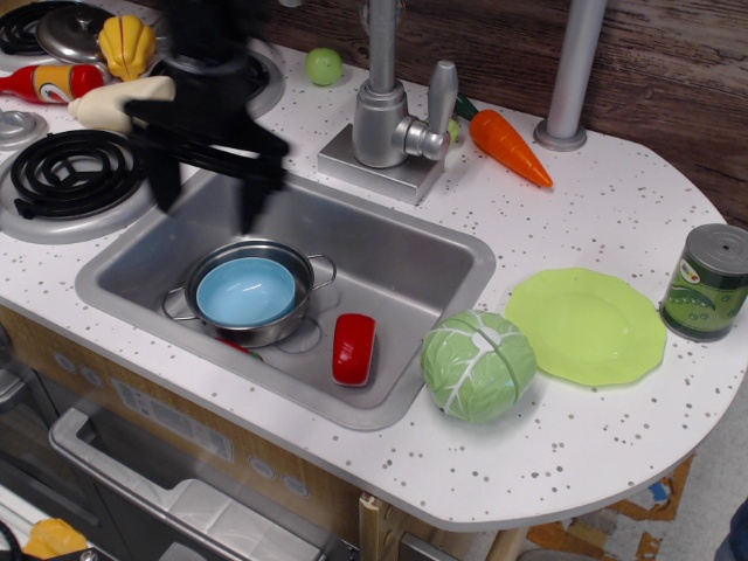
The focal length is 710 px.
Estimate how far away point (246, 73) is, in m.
0.41
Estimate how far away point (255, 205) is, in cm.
42.4
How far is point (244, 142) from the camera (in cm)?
40.5
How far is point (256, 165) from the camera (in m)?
0.41
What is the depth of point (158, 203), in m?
0.45
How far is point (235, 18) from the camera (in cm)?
35.2
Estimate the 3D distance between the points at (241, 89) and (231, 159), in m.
0.04
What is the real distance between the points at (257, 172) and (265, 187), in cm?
1.2
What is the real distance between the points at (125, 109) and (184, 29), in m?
0.07
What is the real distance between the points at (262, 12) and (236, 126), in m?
0.07
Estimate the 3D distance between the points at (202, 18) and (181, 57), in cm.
2.9
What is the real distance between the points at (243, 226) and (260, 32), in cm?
11.7
